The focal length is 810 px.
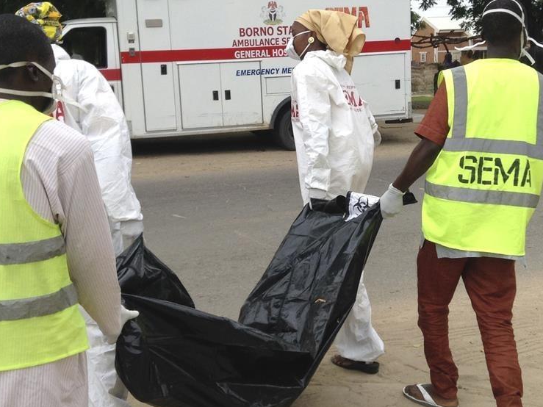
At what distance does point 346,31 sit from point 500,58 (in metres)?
1.02

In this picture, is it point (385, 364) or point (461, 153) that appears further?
point (385, 364)

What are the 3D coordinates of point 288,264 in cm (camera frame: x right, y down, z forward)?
(8, 29, 376)

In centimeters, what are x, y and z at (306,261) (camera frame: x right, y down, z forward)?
(16, 27, 373)

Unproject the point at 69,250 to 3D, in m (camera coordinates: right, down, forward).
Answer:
(-0.55, 0.13, 2.23)

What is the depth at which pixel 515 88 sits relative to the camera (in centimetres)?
341

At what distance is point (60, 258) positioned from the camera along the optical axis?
222 cm

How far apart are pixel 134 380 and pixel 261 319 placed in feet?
2.56

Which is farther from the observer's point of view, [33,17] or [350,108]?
[350,108]

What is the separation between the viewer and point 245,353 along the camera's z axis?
3222mm

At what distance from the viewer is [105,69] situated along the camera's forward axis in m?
12.5

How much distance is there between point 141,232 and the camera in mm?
3613

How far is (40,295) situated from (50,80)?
2.04ft

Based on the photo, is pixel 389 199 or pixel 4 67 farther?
pixel 389 199

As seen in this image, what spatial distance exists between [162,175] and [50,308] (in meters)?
8.86

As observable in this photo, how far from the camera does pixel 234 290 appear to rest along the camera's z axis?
19.2 feet

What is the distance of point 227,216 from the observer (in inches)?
321

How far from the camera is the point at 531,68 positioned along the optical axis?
352 cm

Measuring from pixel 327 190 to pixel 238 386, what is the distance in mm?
1276

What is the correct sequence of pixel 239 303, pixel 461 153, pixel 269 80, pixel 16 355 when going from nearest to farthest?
1. pixel 16 355
2. pixel 461 153
3. pixel 239 303
4. pixel 269 80

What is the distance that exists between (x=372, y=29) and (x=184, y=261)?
788 cm

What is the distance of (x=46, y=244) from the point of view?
2162 millimetres

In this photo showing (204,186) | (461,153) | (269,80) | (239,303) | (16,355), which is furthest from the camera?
(269,80)
